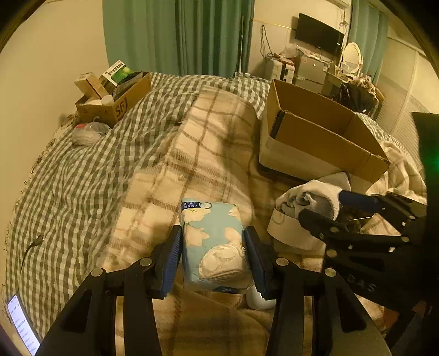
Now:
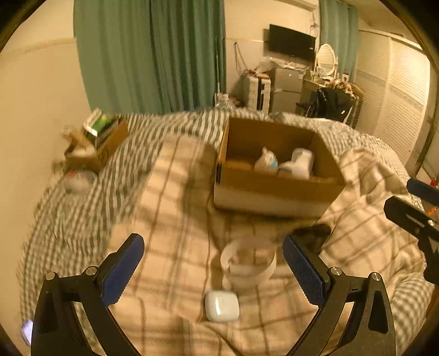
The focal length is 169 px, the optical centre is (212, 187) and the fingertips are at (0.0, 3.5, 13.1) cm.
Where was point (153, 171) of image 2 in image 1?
[189, 117]
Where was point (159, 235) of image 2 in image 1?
[195, 190]
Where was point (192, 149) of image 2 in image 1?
[232, 104]
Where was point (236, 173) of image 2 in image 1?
[297, 125]
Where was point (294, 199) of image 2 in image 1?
[343, 170]
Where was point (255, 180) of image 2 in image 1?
[313, 137]
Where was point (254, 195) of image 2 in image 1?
[307, 157]
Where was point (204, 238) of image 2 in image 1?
[247, 202]
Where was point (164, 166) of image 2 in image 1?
[201, 115]
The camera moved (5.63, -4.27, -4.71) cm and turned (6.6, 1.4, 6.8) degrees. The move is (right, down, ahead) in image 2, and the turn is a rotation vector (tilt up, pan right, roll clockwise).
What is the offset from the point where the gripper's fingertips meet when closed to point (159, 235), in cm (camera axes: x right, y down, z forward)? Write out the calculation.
Same point in image 1: (195, 190)
Lens distortion: too large to triangulate
Depth: about 23.3 cm
Right of the camera: about -7.9 cm
Down from the camera: about 7.1 cm
From the fingertips = (right, down, depth) - fingertips = (-7.9, 7.1, 23.3) - (0.0, 3.5, 13.1) = (-7.9, 3.6, 10.2) cm
Between the fingers? no
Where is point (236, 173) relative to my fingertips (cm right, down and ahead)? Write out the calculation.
Same point in image 1: (297, 125)
Lens distortion: too large to triangulate
Depth: about 22.9 cm
Right of the camera = (x - centre x) * depth / focal length = (236 - 212) * 22.9 / 169 = 3.3 cm
Down from the camera = (y - centre y) * depth / focal length = (173 - 187) * 22.9 / 169 = -1.9 cm
From the fingertips = (right, down, depth) - fingertips = (3.3, -1.9, 22.9) - (0.0, 3.5, 13.1) = (3.3, -5.4, 9.8) cm
Between the fingers? no
